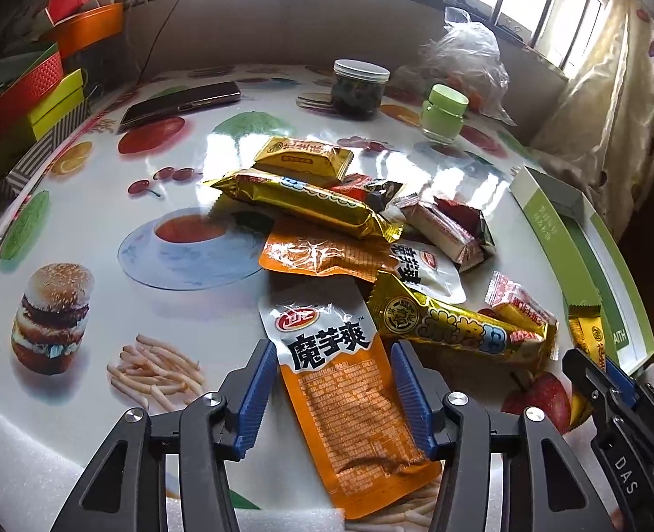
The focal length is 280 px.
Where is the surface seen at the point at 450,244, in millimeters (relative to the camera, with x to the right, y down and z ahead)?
(83, -15, 170)

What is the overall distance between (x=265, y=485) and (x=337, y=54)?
0.634 meters

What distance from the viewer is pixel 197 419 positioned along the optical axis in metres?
0.064

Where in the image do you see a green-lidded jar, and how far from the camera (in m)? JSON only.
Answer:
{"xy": [444, 110], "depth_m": 0.264}

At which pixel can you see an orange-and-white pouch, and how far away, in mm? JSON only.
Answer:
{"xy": [341, 395], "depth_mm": 113}

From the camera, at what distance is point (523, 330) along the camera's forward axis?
13.1cm

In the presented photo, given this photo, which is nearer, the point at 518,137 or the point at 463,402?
the point at 463,402

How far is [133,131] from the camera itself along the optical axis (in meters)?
0.237

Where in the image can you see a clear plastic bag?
(462, 52)

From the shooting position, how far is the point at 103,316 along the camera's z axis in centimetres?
12.1

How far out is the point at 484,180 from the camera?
0.259 meters

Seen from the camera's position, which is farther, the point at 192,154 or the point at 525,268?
the point at 192,154

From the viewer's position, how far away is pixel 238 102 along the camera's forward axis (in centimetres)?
29.0

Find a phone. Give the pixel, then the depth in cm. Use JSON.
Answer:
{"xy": [181, 104], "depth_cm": 26.2}

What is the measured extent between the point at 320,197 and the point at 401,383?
0.114 meters

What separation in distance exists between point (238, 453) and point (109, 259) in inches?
6.19

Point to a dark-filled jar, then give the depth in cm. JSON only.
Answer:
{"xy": [359, 88], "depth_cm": 27.7}

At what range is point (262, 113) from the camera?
27.2 centimetres

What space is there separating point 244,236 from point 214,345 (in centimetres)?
7.2

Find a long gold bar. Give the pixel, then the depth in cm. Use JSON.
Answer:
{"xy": [458, 329], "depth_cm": 12.4}

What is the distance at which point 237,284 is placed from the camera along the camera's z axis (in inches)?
5.76

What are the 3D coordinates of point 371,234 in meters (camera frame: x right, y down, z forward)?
(0.027, -0.019, 0.164)

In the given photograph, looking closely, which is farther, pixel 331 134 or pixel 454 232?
pixel 331 134
